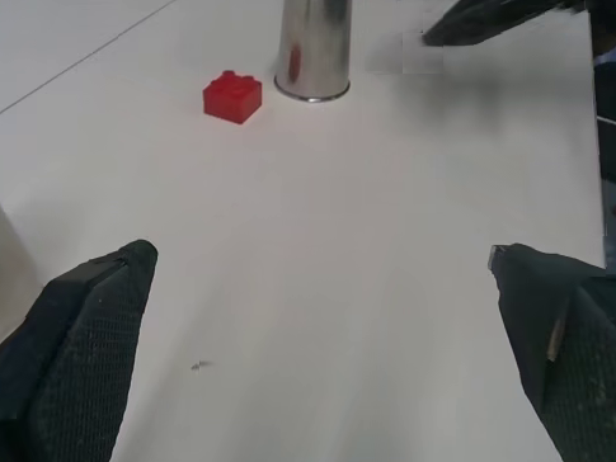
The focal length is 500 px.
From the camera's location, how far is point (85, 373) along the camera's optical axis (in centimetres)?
6.8

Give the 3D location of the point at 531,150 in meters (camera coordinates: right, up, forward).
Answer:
(0.149, 0.054, 0.339)

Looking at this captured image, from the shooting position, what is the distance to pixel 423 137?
34.1 centimetres

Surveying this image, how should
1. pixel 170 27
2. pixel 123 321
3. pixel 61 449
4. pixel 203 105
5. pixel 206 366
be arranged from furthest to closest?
pixel 170 27 > pixel 203 105 > pixel 206 366 > pixel 123 321 > pixel 61 449

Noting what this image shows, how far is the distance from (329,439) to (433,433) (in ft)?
0.13

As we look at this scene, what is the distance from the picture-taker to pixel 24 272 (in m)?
0.19

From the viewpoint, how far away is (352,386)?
20.4cm

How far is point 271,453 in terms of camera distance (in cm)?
18.3

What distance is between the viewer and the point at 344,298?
0.772ft

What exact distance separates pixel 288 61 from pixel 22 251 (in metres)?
0.24

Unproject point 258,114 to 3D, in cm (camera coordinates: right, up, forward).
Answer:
(-3.5, 8.1, 34.5)

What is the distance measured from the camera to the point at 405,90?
1.257 ft

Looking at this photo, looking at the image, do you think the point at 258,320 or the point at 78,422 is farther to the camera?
the point at 258,320

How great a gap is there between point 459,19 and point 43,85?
0.942 ft

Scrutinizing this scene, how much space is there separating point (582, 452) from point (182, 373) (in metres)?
0.16

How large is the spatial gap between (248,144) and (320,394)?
6.97 inches

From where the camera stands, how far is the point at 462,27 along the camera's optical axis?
0.28 metres

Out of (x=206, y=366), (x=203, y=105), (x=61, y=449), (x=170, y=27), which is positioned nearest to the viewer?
(x=61, y=449)

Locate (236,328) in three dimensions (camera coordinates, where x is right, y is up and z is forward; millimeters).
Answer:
(-31, -42, 219)

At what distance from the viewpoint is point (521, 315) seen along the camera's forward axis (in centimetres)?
9.0

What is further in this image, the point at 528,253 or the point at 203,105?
the point at 203,105

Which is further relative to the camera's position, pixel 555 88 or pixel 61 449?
pixel 555 88
